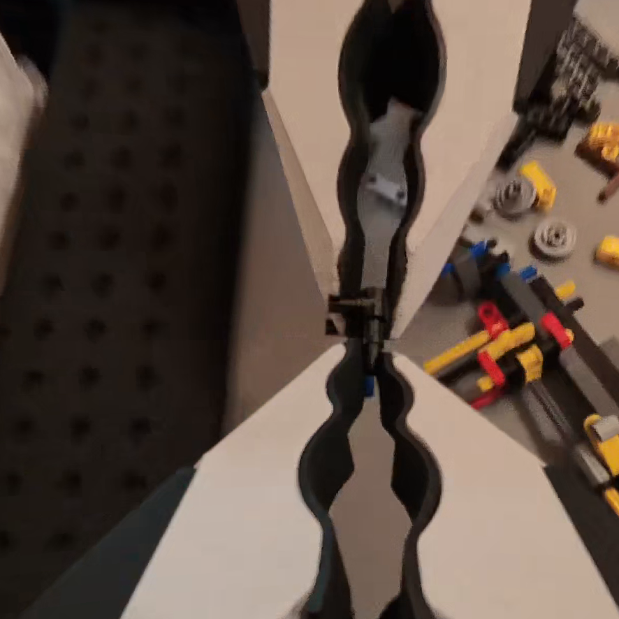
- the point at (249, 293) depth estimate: 26.8cm
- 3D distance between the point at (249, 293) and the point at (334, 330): 11.2cm
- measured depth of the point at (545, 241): 25.0cm
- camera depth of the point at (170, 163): 28.2cm
